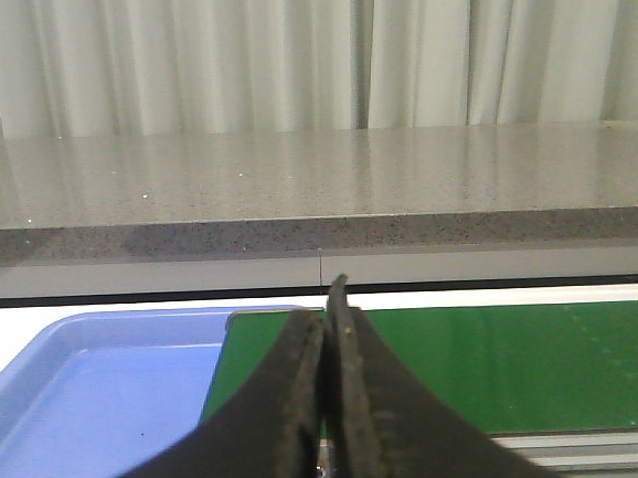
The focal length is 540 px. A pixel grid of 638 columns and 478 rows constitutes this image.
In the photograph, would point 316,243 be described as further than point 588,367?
Yes

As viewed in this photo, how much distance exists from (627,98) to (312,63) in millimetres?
711

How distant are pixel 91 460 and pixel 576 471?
31.9cm

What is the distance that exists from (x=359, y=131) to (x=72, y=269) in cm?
73.9

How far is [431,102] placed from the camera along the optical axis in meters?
1.20

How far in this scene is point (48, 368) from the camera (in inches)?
19.30

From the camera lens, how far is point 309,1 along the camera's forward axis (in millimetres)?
1115

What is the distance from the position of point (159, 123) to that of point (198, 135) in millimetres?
93

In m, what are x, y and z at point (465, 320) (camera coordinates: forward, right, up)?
(0.428, 0.115, -0.064)

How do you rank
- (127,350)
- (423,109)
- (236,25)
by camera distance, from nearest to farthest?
(127,350) → (236,25) → (423,109)

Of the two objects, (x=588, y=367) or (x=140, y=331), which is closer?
(x=588, y=367)

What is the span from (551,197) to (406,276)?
19.6 centimetres

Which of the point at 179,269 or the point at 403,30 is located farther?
the point at 403,30

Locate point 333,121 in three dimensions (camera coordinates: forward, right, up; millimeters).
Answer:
(1228, 34, 268)

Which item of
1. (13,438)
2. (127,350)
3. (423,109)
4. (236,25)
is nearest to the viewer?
(13,438)

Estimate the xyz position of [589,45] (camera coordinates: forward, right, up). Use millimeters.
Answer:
(1147, 580, 413)

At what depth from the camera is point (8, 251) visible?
23.89 inches

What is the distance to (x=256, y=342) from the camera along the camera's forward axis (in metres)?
0.41

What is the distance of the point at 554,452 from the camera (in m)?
0.31

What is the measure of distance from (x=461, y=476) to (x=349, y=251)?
55.3cm

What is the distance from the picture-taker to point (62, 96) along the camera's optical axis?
1.15m

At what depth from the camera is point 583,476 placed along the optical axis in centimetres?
31.8

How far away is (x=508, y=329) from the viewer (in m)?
0.41
